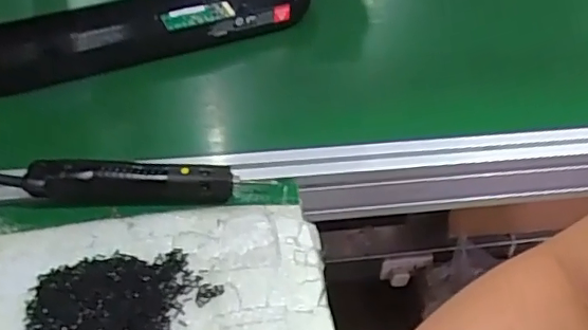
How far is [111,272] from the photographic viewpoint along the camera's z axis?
1.670 feet

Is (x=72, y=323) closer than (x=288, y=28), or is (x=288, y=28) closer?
(x=72, y=323)

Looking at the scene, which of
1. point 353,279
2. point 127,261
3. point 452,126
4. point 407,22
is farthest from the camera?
point 452,126

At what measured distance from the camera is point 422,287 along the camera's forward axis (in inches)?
52.33

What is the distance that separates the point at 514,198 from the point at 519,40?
83.9 cm

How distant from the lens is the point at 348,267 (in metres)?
1.323

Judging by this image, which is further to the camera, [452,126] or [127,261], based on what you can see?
[452,126]

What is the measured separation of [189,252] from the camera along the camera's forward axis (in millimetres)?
548

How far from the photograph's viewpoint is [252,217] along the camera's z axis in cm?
58.3

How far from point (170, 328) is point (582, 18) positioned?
4.531 ft

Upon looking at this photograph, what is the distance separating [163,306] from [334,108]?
0.594 m

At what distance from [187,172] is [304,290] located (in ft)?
0.537

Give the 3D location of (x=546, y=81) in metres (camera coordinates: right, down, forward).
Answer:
(0.682, -0.224, 1.607)

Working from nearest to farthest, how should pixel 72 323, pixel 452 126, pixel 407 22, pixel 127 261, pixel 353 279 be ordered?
pixel 72 323 → pixel 127 261 → pixel 407 22 → pixel 353 279 → pixel 452 126

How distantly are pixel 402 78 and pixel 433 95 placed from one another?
145 millimetres

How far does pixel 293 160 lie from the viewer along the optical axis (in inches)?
25.58

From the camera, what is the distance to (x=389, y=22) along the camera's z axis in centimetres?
112.6

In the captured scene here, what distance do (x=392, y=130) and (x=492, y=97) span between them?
0.354 metres

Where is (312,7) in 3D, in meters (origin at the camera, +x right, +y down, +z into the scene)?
(0.026, -0.224, 0.849)

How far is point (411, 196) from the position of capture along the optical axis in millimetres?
684

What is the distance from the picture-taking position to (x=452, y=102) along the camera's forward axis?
1467 millimetres

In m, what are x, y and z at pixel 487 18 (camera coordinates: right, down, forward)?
(0.430, -0.326, 1.323)

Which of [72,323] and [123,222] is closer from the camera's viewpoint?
[72,323]
